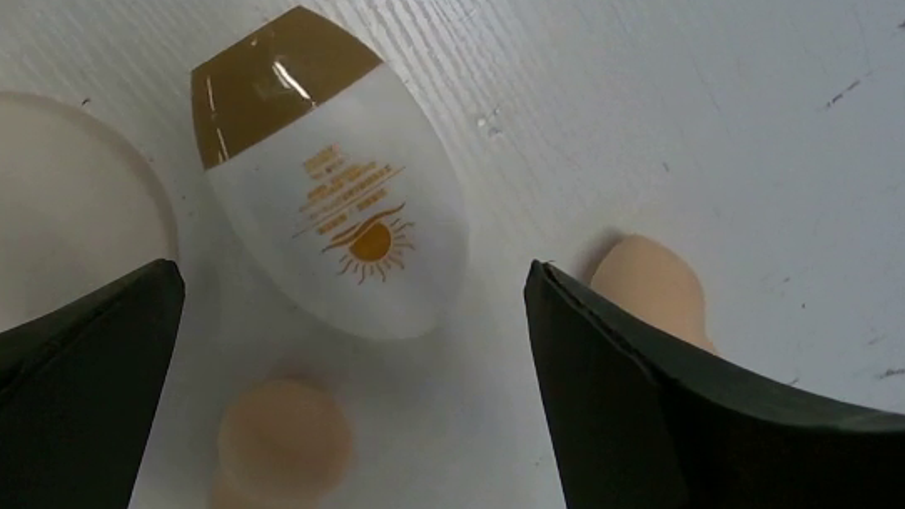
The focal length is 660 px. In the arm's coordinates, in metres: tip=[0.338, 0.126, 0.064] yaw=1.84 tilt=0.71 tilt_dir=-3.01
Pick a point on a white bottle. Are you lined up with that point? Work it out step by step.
White bottle: at (333, 177)
Where the gripper would land if lowered straight down: (343, 247)
Offset right in the picture ≈ -0.002 m
Offset up in the picture ≈ 0.019 m
Picture right, in the arm's axes = (cos(yaw), sin(yaw)) = (cos(1.84), sin(1.84)) = (-0.266, 0.964)
Picture up, in the arm's axes = (-sin(yaw), cos(yaw)) = (-0.964, -0.266)
Move = offset right × picture right + offset up × picture up = -0.002 × (-0.266, 0.964) + 0.019 × (-0.964, -0.266) = (-0.018, -0.007) m
Goal = tip + move = (0.338, 0.126) + (-0.018, -0.007) = (0.320, 0.119) m
Distance to move = √((-0.018)² + (-0.007)²) = 0.019 m
Lined up (within 0.02 m)? 0.019 < 0.02, so yes
